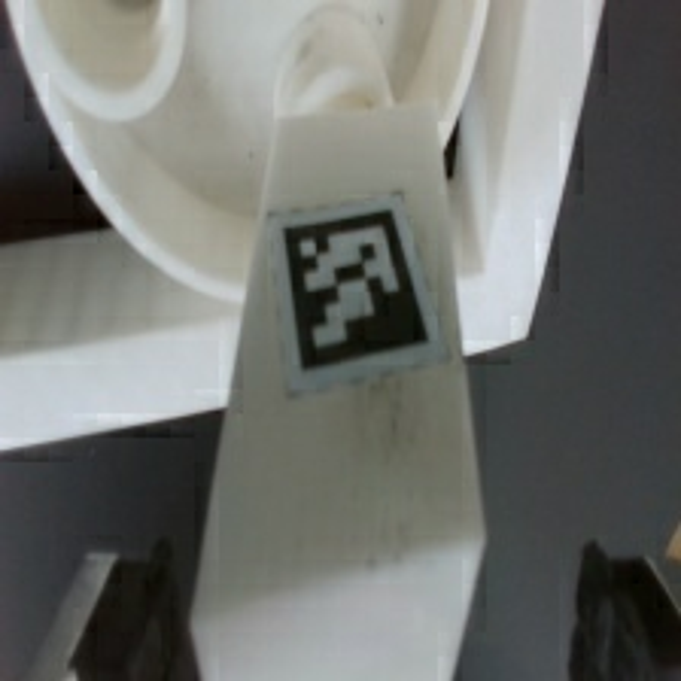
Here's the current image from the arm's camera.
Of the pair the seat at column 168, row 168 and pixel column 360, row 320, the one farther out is the seat at column 168, row 168.
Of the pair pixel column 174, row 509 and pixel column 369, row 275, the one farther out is pixel column 174, row 509.
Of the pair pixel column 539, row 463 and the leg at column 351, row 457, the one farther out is pixel column 539, row 463.
